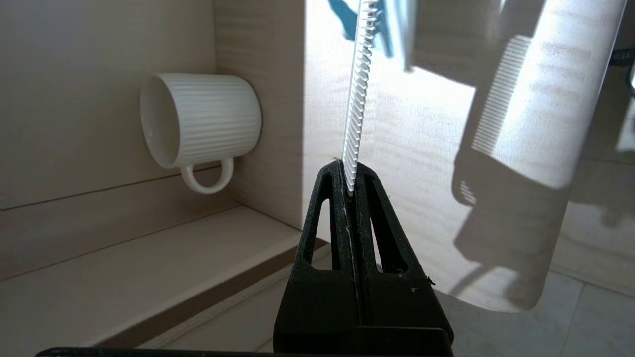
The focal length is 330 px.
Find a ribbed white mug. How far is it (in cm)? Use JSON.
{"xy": [201, 118], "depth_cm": 30.1}
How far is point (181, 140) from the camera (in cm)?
29.0
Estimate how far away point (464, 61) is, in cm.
21.1
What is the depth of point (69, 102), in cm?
29.7
